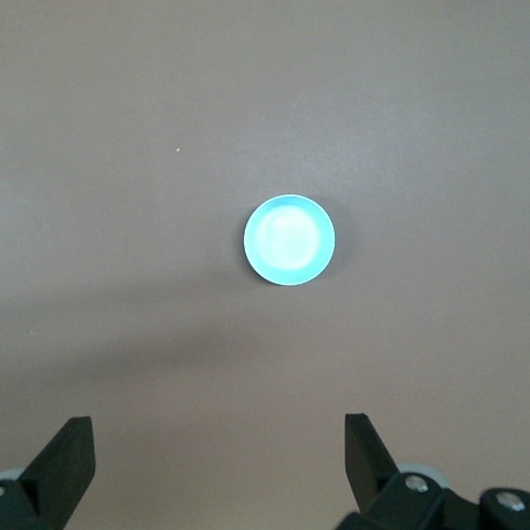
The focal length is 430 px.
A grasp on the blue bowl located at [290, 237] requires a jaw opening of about 12.0 centimetres.
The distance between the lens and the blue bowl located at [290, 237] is 59.0 centimetres.
